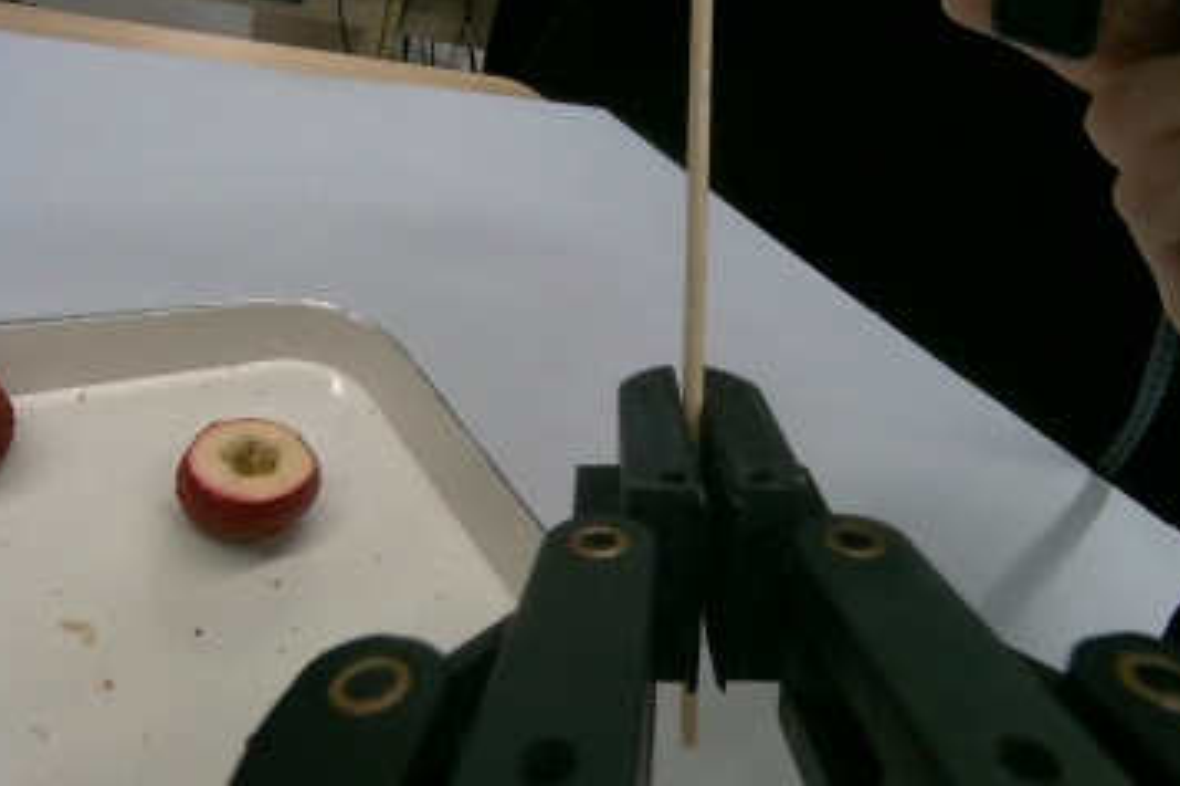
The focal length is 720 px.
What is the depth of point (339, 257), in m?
0.277
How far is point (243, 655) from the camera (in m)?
0.146
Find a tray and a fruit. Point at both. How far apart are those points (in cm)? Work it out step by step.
Tray: pixel (117, 635), depth ≈ 14.0 cm
Fruit: pixel (246, 472), depth ≈ 16.8 cm
Offset in the image plane ≈ 3.1 cm
Depth offset = 16.8 − 14.0 = 2.8 cm
Distance = √(offset in the image plane² + depth offset²) = √(3.1² + 2.8²) = 4.2 cm
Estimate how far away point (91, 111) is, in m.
0.289
